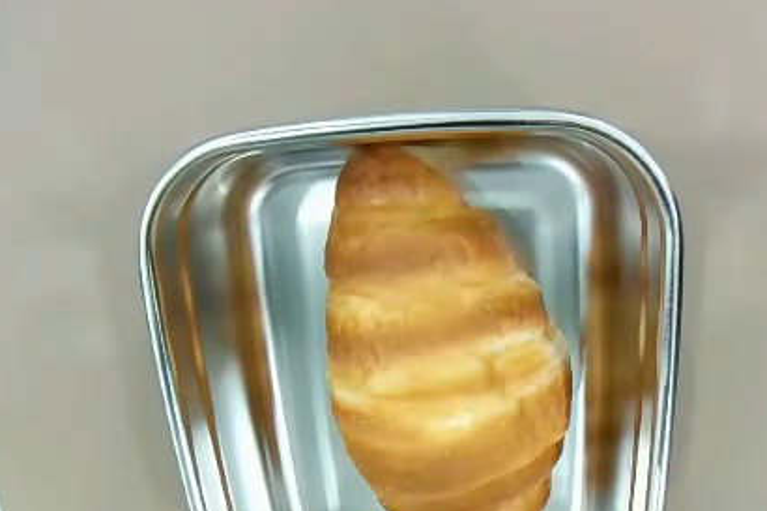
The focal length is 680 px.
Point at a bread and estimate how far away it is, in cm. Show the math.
Location: (446, 394)
Edge pixels: (328, 373), (569, 373)
Apparent size = 569 - 328 = 241 px
Physical size ≈ 6.6 cm
Depth = focal length × physical size / apparent size = 680 × 6.6 / 241 = 18.6 cm
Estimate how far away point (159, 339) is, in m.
0.158
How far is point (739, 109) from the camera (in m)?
0.183
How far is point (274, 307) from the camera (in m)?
0.211
